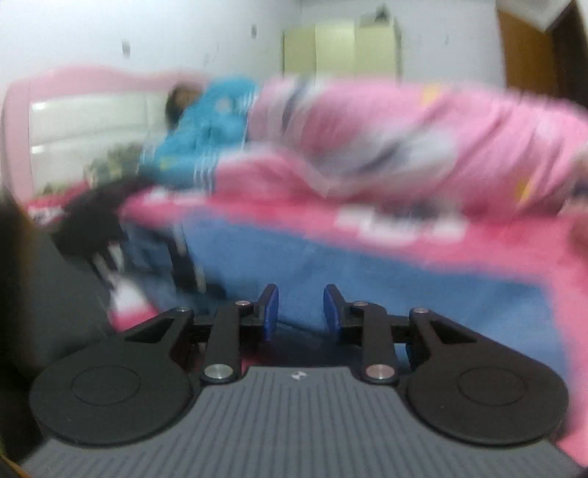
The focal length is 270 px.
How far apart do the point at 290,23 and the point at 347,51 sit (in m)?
0.80

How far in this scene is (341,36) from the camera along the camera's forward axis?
2111mm

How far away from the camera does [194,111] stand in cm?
112.3

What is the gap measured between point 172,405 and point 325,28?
290.9cm

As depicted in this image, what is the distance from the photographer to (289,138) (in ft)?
2.13

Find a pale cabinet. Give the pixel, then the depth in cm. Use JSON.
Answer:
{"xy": [338, 48], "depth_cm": 215.8}

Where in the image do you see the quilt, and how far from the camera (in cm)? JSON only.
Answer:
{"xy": [386, 140], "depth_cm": 48.5}

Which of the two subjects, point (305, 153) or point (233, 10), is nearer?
point (305, 153)

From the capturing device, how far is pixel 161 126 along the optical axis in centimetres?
125.5

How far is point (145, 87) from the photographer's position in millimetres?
1144

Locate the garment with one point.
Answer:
[368, 279]

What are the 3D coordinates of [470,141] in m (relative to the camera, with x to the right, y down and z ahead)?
(0.337, -0.177, 0.449)

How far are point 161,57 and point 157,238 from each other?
5.327 feet

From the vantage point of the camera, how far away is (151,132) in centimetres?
119.7

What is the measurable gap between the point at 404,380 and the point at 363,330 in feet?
0.08

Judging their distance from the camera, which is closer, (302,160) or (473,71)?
(302,160)

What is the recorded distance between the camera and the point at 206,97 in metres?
1.17

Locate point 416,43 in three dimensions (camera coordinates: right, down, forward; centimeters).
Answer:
(113.6, -181.4, 205.1)

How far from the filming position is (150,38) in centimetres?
111.4
